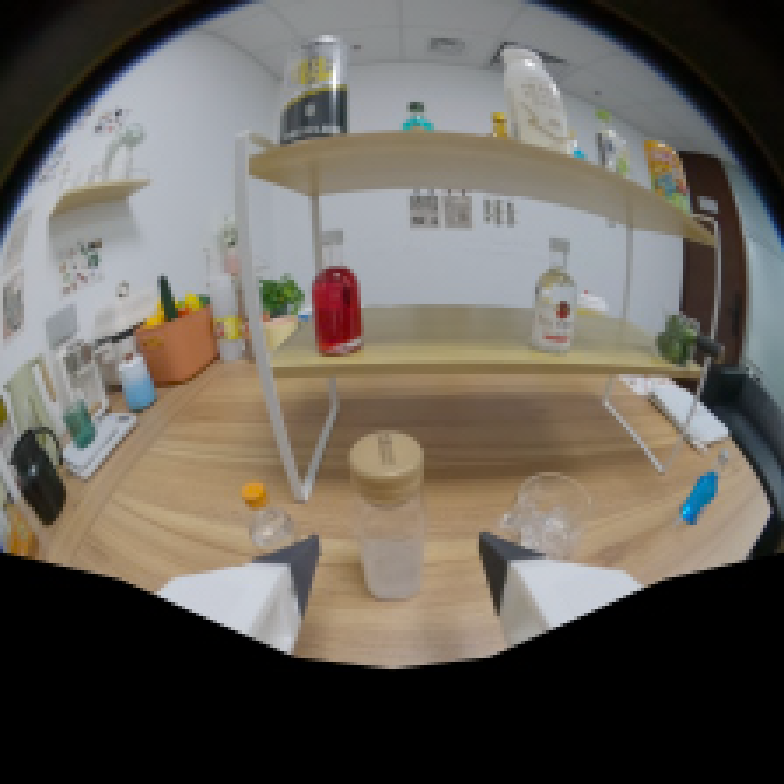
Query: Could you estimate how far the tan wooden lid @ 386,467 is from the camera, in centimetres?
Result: 14.5 cm.
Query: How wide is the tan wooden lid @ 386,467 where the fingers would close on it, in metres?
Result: 0.034 m.
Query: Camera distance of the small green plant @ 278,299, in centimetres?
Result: 129.2 cm.
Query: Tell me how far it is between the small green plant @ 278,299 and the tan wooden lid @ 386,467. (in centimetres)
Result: 134.5 cm.
